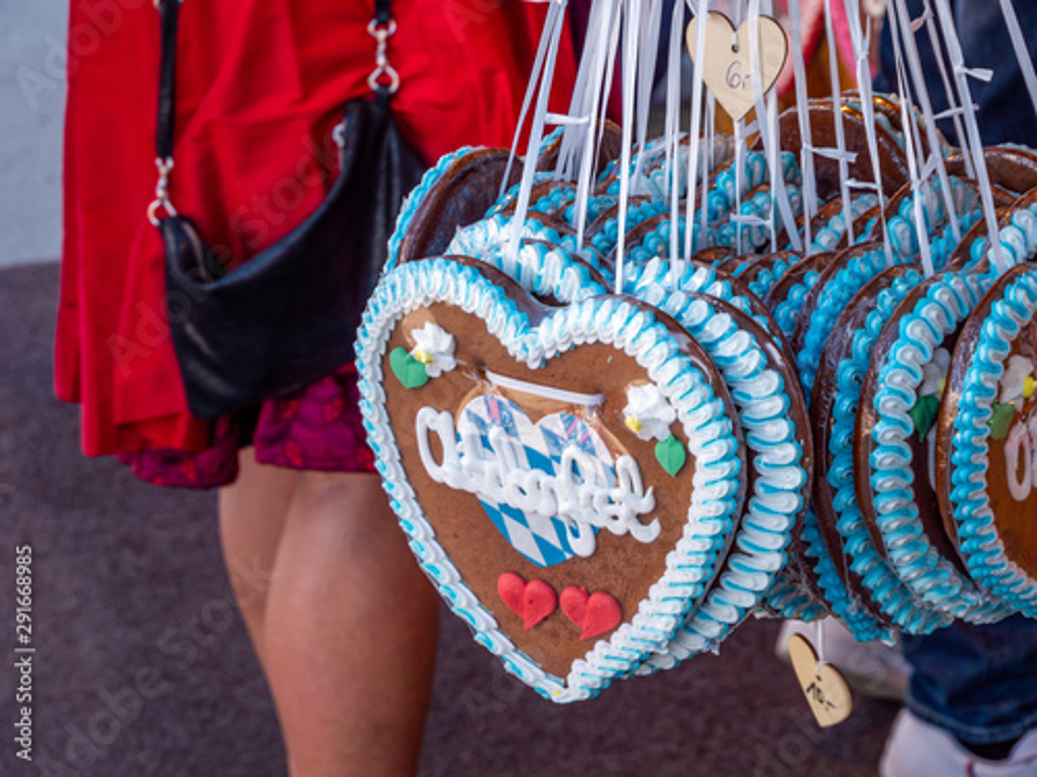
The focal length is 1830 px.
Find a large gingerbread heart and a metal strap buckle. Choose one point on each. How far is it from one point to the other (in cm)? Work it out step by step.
Large gingerbread heart: pixel (548, 465), depth: about 97.7 cm
Metal strap buckle: pixel (382, 59), depth: about 135.4 cm
Gap across the image: about 30.8 cm
Depth gap = 135.4 - 97.7 = 37.7 cm
Total distance = sqrt(gap across the image^2 + depth gap^2) = sqrt(30.8^2 + 37.7^2) = 48.7 cm
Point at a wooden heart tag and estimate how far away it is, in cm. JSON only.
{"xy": [739, 61], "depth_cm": 96.7}
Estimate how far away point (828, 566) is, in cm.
98.3
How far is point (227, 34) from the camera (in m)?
1.36
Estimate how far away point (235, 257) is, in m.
1.42
